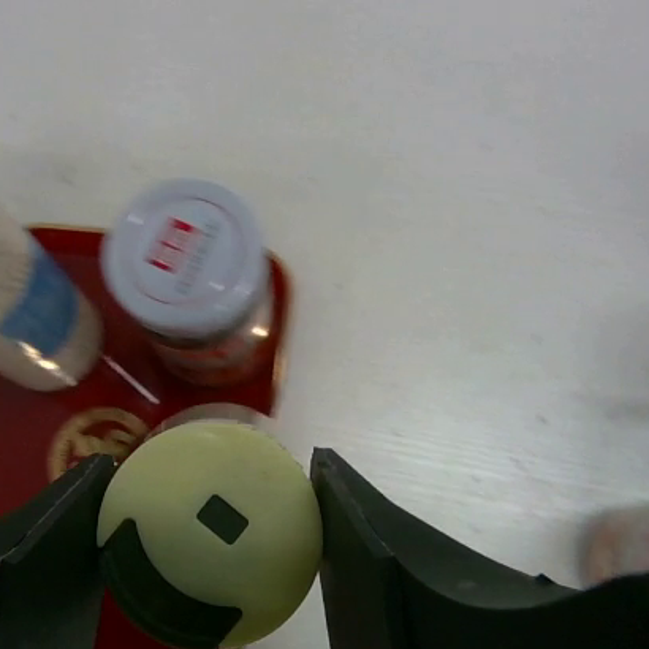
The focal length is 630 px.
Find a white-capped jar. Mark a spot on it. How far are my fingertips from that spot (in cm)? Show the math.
Where the fingertips would meet: pixel (213, 466), depth ~ 14.9 cm
White-capped jar: pixel (184, 261), depth ~ 23.4 cm
Forward = object depth - fingertip depth = 23.4 - 14.9 = 8.5 cm
Right of the fingertips ~ -1.4 cm
Down from the fingertips ~ -6.5 cm
Distance = sqrt(forward**2 + right**2 + down**2) = sqrt(8.5**2 + (-1.4)**2 + (-6.5)**2) = 10.8 cm
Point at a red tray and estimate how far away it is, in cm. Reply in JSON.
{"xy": [11, 436], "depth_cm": 32.6}
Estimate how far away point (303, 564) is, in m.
0.118
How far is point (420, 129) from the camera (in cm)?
34.7
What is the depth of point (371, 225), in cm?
33.5
